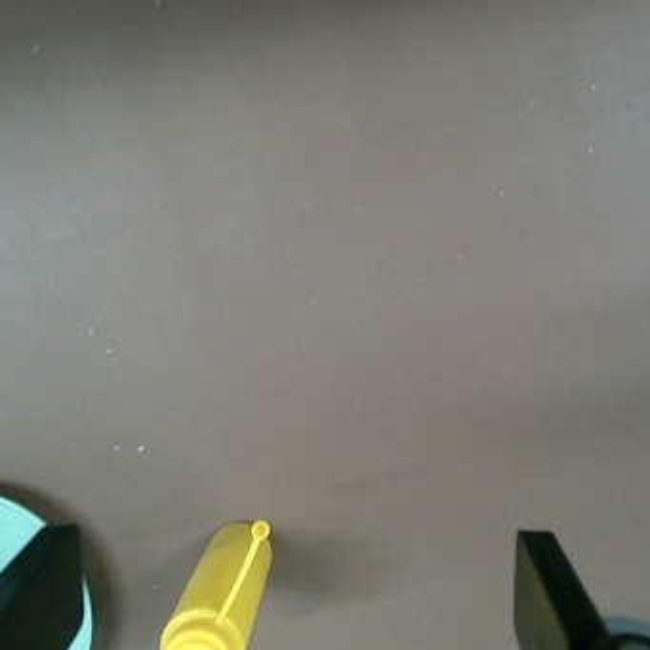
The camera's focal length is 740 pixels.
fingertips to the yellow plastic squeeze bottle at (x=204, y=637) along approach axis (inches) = 8.8
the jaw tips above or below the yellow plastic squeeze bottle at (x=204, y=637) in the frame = above
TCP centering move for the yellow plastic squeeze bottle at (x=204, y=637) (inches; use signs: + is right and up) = [-2.8, -6.5]
